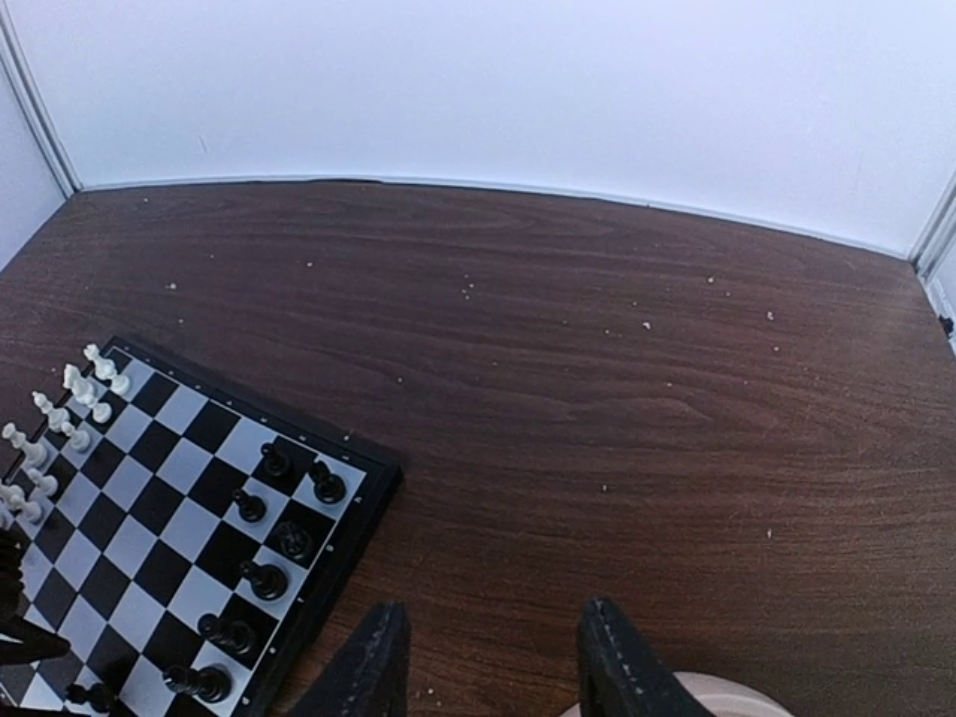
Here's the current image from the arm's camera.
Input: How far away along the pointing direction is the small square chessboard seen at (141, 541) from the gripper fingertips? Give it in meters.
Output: about 0.112 meters
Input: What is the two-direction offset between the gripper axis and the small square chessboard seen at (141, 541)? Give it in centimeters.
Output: left: 20.7 centimeters; down: 11.1 centimeters
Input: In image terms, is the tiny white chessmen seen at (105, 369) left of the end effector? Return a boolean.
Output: true
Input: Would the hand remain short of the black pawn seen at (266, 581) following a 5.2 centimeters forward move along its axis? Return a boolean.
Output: true
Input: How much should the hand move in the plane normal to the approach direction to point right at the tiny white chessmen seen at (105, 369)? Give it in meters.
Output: left: 0.295 meters; down: 0.049 meters
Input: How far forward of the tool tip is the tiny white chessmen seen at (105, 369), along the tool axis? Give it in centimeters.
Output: about 22.0 centimeters
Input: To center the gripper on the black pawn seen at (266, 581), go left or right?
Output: left
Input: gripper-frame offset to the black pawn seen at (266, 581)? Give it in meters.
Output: left: 0.114 meters; down: 0.109 meters; forward: 0.097 meters
